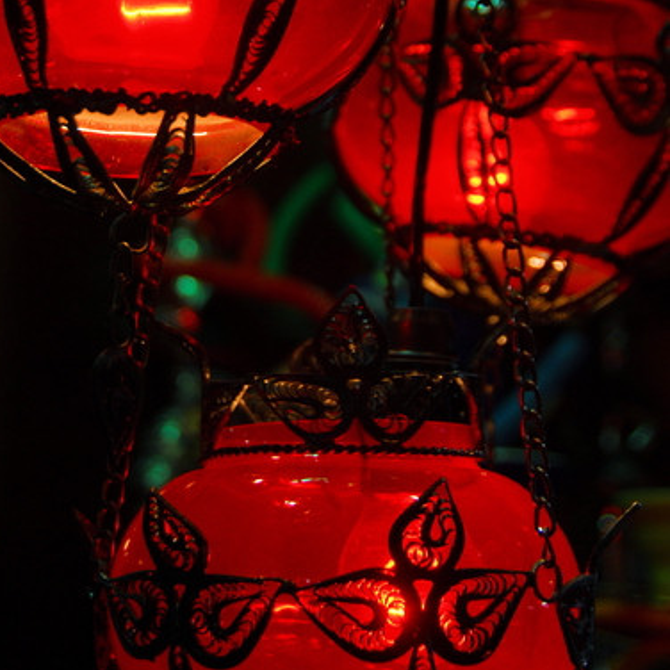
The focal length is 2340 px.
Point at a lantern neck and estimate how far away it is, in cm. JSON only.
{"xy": [351, 439], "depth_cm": 84.8}
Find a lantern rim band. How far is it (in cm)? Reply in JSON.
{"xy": [353, 449], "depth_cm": 84.4}
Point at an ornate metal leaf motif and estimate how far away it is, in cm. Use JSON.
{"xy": [24, 2], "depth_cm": 78.1}
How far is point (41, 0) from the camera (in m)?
0.781
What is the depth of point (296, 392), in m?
0.860
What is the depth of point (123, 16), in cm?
77.9
